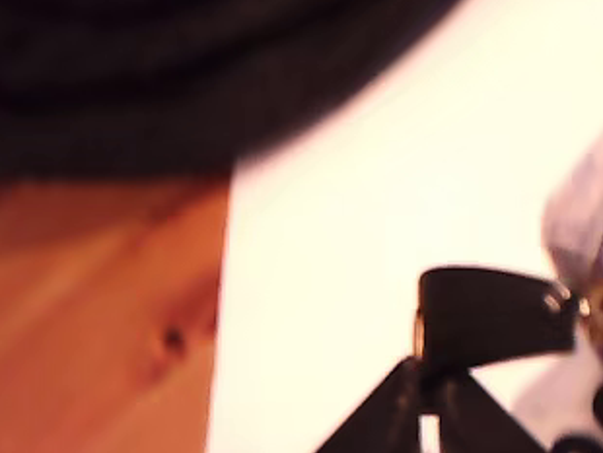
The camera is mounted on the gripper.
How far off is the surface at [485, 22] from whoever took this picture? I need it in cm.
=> approximately 24.8 centimeters
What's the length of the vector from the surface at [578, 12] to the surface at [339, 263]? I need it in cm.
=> approximately 9.6 centimeters
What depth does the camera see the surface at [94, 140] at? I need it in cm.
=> approximately 25.0 centimeters
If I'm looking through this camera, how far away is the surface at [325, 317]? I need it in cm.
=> approximately 22.4 centimeters
